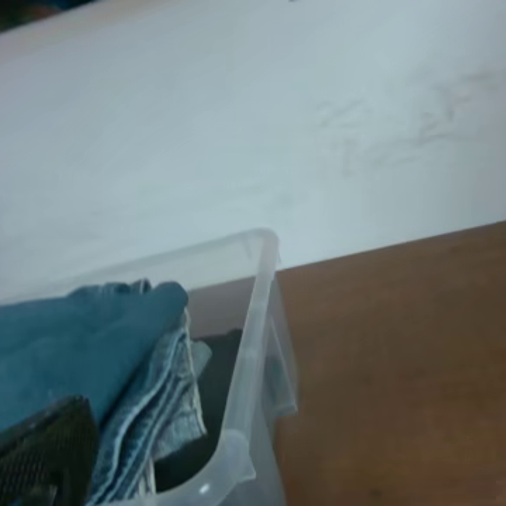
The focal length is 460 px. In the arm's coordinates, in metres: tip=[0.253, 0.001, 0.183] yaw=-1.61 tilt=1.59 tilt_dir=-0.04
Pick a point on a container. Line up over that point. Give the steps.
Container: pixel (224, 269)
Spot straight below the gripper: below the image
Error right in the image ≈ -0.108 m
Error up in the image ≈ 0.301 m
Image right, in the arm's axes = (cos(yaw), sin(yaw)) = (cos(-1.61), sin(-1.61)) = (-0.039, -0.999)
Image up, in the arm's axes = (-sin(yaw), cos(yaw)) = (0.999, -0.039)
Move = error right × image right + error up × image up = -0.108 × (-0.039, -0.999) + 0.301 × (0.999, -0.039) = (0.305, 0.096) m
New position = tip + move = (0.253, 0.001) + (0.305, 0.096) = (0.558, 0.097) m
Distance to move = √(0.305² + 0.096²) = 0.320 m
Lined up already (within 0.02 m)? 0.320 ≥ 0.02, so no
